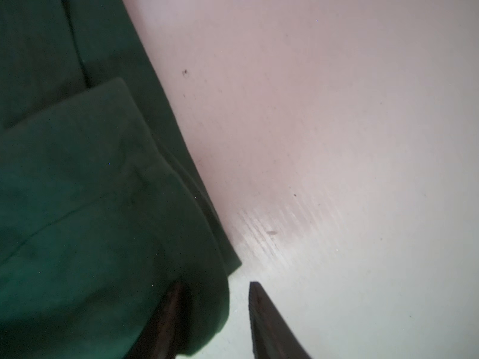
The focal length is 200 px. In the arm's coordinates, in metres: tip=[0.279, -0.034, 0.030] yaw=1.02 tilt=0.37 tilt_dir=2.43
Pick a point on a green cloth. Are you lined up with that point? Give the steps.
Green cloth: at (41, 232)
Going straight down, the gripper lands at: (208, 269)
Offset right in the picture ≈ -0.074 m
Offset up in the picture ≈ 0.029 m
Picture right, in the arm's axes = (cos(yaw), sin(yaw)) = (cos(1.02), sin(1.02)) = (0.523, 0.852)
Picture up, in the arm's axes = (-sin(yaw), cos(yaw)) = (-0.852, 0.523)
Move = offset right · picture right + offset up · picture up = -0.074 · (0.523, 0.852) + 0.029 · (-0.852, 0.523) = (-0.063, -0.048) m
Target = tip + move = (0.279, -0.034) + (-0.063, -0.048) = (0.216, -0.082) m
Length of the move = √((-0.063)² + (-0.048)²) = 0.079 m
Lined up (within 0.02 m)? 0.079 ≥ 0.02, so no
